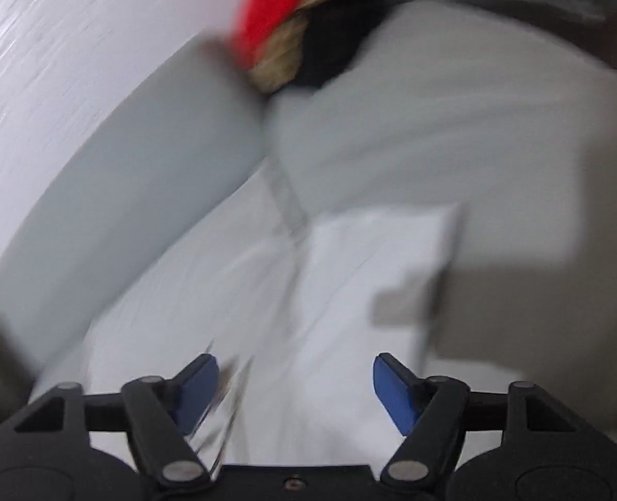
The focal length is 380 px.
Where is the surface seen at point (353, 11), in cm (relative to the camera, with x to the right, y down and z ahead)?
(5.0, -25.4, 35.0)

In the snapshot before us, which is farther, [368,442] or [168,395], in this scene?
[368,442]

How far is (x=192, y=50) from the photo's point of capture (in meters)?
0.491

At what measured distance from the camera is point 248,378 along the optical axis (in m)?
0.272

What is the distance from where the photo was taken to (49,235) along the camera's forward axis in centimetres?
56.0

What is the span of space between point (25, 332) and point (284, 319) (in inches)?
27.40

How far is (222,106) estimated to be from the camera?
0.518 m

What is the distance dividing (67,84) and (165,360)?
0.515 metres

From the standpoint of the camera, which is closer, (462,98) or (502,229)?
(502,229)

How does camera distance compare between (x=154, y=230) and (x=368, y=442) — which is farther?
(x=154, y=230)

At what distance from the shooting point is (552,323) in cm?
13.6

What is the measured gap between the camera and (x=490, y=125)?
205 millimetres

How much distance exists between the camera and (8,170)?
58.2 centimetres

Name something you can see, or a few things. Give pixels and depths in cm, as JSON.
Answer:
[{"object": "white wall", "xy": [5, 69], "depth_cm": 47.5}]

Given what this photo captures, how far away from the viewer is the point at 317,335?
10.03 inches

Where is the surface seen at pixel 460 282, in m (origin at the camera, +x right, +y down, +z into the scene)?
(0.077, 0.016, 0.184)

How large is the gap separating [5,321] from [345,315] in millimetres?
796

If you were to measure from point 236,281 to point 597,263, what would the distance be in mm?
321
